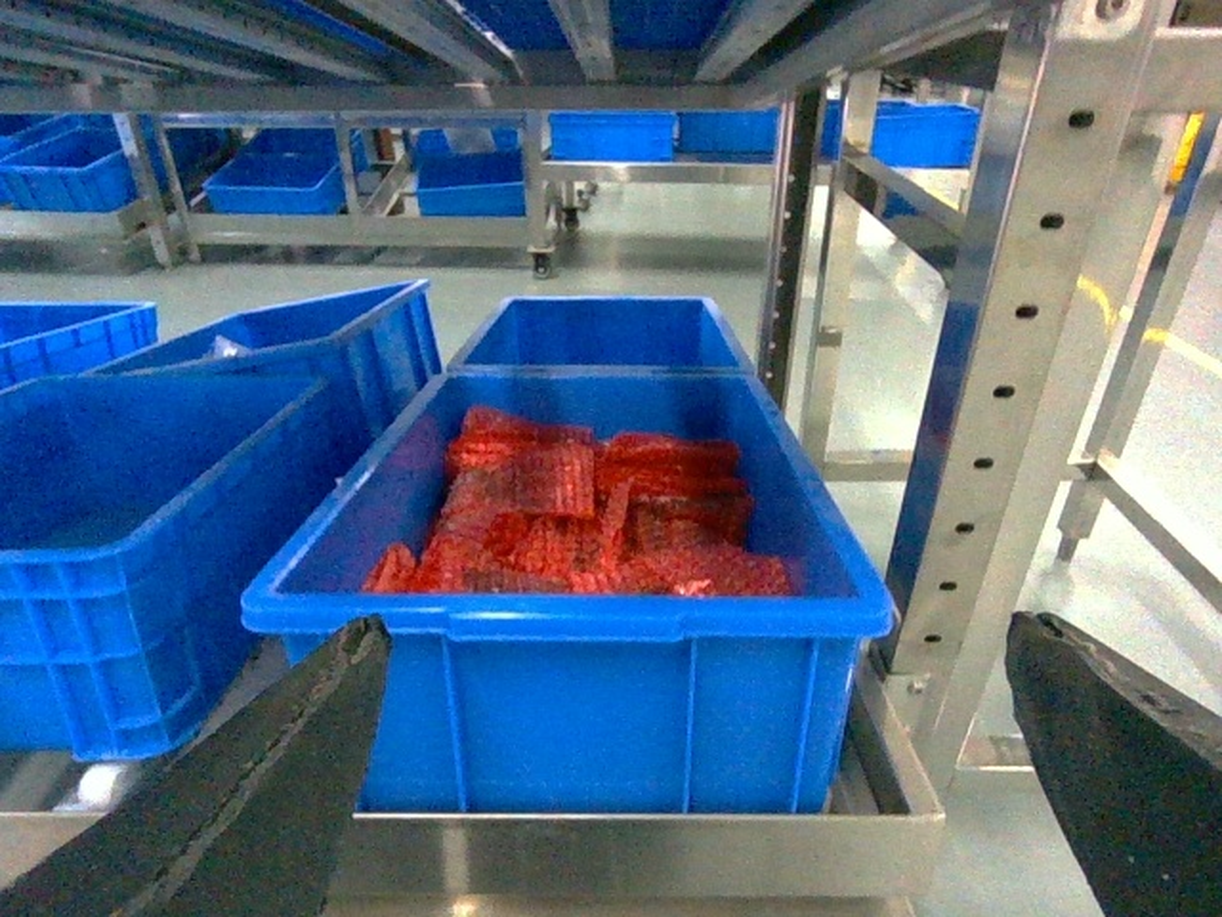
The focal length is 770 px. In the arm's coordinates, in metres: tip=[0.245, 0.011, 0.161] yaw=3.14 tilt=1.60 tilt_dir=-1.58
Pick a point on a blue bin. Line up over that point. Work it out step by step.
Blue bin: at (527, 702)
Going straight down, the gripper lands: below the picture
Offset right in the picture ≈ -0.063 m
Offset up in the picture ≈ 0.235 m
Picture right, in the arm's axes = (cos(yaw), sin(yaw)) = (cos(3.14), sin(3.14)) = (-1.000, 0.002)
Picture up, in the arm's axes = (-sin(yaw), cos(yaw)) = (-0.002, -1.000)
Move = offset right × picture right + offset up × picture up = -0.063 × (-1.000, 0.002) + 0.235 × (-0.002, -1.000) = (0.063, -0.235) m
New position = tip + move = (0.245, 0.011) + (0.063, -0.235) = (0.308, -0.224) m
Distance to move = √(0.063² + (-0.235)²) = 0.243 m
Lined up before the move (within 0.02 m)? 0.243 ≥ 0.02, so no
